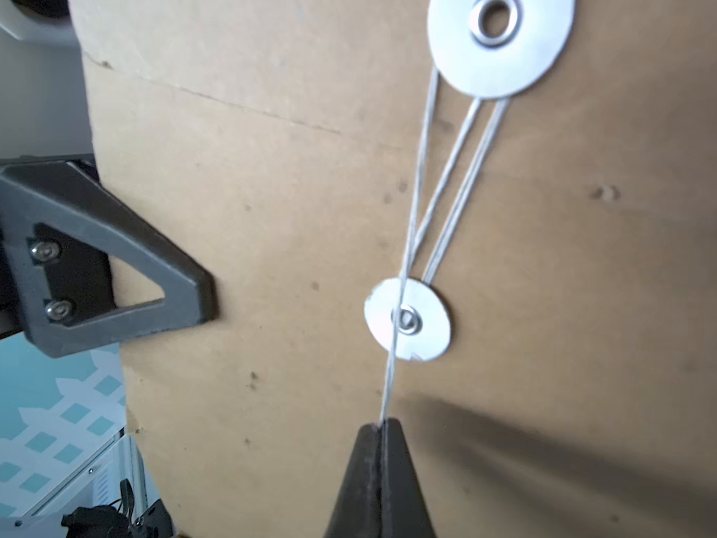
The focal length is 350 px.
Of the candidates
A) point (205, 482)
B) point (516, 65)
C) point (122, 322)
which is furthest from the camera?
point (205, 482)

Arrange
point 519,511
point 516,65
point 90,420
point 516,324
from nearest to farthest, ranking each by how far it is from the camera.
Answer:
point 516,65 → point 516,324 → point 519,511 → point 90,420

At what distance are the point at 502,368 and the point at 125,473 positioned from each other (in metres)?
0.732

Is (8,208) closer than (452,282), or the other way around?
(452,282)

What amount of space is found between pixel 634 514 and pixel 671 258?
68mm

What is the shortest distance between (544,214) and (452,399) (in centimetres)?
5.5

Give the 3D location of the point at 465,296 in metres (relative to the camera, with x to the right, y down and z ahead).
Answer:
(0.026, 0.006, 0.084)

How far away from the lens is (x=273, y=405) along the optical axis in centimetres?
13.8

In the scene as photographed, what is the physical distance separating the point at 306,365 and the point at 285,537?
0.117 m

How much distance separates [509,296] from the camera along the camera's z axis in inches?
3.11

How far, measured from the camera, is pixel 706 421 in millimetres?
71

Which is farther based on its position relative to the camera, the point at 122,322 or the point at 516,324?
the point at 122,322

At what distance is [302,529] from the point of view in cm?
17.3

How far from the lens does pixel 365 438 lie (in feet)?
0.300

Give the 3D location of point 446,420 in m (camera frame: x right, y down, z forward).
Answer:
(0.026, 0.041, 0.103)

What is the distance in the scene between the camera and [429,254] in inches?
3.28

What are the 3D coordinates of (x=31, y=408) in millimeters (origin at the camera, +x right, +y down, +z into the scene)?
(-523, 208, 607)

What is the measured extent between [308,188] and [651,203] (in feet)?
0.237

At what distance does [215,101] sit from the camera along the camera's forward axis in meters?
0.091

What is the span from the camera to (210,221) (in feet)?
0.359

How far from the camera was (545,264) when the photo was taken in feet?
0.237

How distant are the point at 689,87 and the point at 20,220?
18.1cm
